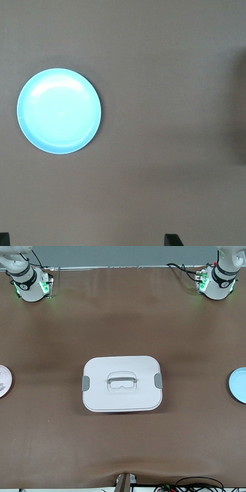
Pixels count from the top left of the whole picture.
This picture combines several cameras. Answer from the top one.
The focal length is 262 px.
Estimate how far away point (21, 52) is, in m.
0.57
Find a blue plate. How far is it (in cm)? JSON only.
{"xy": [59, 110], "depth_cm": 58.1}
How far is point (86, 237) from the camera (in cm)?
64.1
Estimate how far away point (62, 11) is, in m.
0.55
